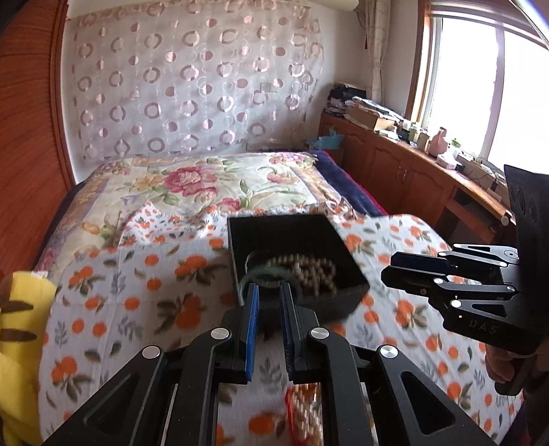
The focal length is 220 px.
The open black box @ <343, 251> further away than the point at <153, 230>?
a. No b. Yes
a. No
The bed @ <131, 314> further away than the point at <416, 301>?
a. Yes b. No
b. No
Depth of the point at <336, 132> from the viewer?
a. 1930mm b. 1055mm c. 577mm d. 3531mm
a. 1930mm
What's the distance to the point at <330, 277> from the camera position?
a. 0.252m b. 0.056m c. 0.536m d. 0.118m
a. 0.252m
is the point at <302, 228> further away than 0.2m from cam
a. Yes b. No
a. Yes
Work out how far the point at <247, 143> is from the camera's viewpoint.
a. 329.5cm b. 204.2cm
b. 204.2cm
